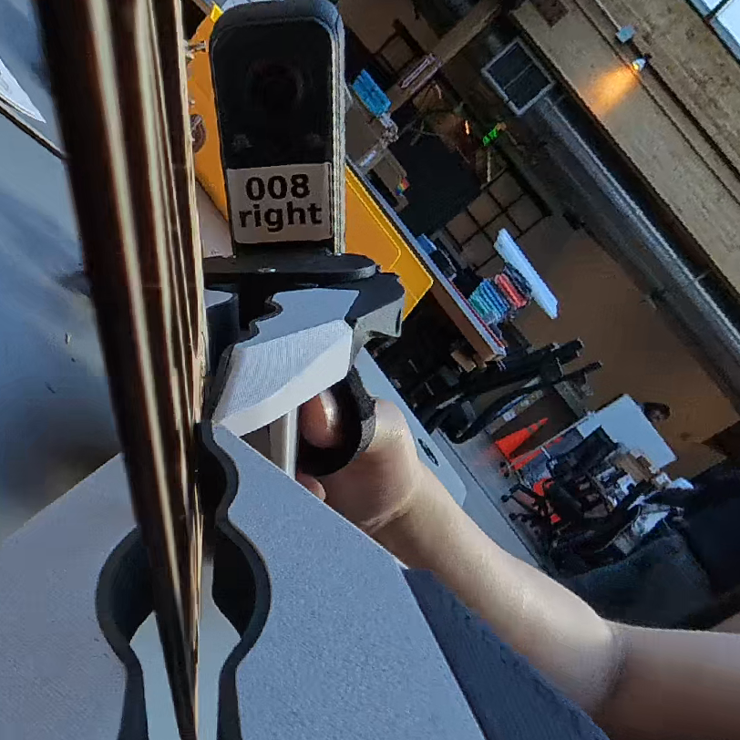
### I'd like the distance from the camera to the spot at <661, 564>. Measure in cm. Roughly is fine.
191

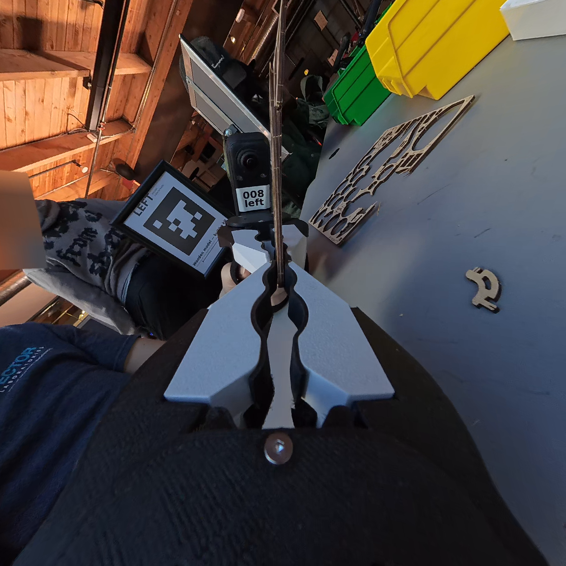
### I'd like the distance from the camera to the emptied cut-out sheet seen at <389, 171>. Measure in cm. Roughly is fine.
28

